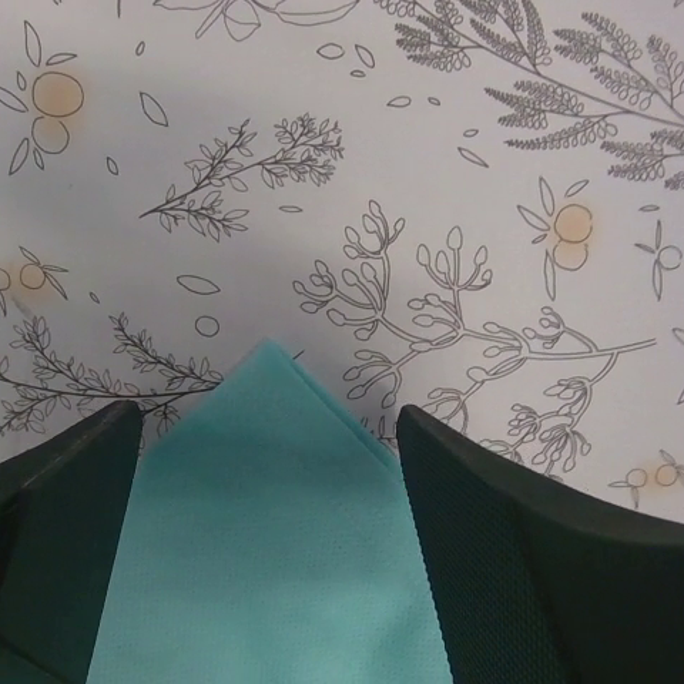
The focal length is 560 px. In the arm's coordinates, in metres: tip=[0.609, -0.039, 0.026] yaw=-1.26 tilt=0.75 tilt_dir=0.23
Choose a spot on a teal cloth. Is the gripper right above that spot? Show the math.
Teal cloth: pixel (270, 566)
Where the gripper would land: (263, 410)
Offset right in the image ~ 0.003 m
Offset up in the image ~ -0.047 m
Image right, in the arm's axes = (cos(yaw), sin(yaw)) = (cos(-1.26), sin(-1.26)) = (0.306, -0.952)
Image up, in the arm's axes = (-sin(yaw), cos(yaw)) = (0.952, 0.306)
Move = offset right * image right + offset up * image up = 0.003 * (0.306, -0.952) + (-0.047) * (0.952, 0.306) = (-0.044, -0.017) m
New position = tip + move = (0.609, -0.039) + (-0.044, -0.017) = (0.565, -0.056) m
Length of the move = sqrt((-0.044)**2 + (-0.017)**2) = 0.047 m
Lined up (within 0.02 m)? 0.047 >= 0.02, so no
